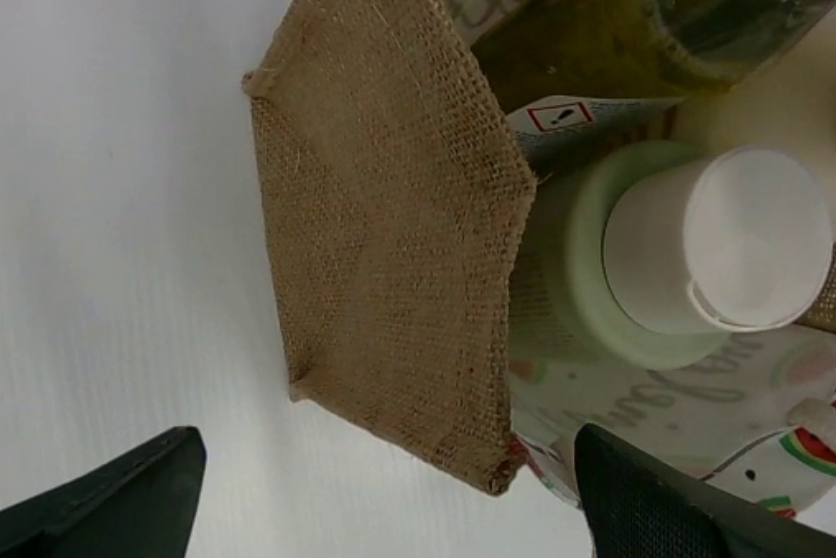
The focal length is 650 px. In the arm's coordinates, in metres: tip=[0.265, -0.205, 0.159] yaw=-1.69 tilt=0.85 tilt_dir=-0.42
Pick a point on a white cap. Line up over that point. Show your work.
White cap: pixel (716, 236)
Spot straight below the gripper: (284, 381)
Error right in the picture ~ 0.085 m
Error up in the picture ~ 0.049 m
Picture right, in the arm's axes = (cos(yaw), sin(yaw)) = (cos(-1.69), sin(-1.69)) = (-0.119, -0.993)
Picture up, in the arm's axes = (-sin(yaw), cos(yaw)) = (0.993, -0.119)
Move = error right * picture right + error up * picture up = 0.085 * (-0.119, -0.993) + 0.049 * (0.993, -0.119) = (0.039, -0.090) m
Target = tip + move = (0.265, -0.205) + (0.039, -0.090) = (0.304, -0.295) m
Length of the move = sqrt(0.039**2 + (-0.090)**2) = 0.098 m
Lined up to begin with (within 0.02 m)? 0.098 >= 0.02, so no
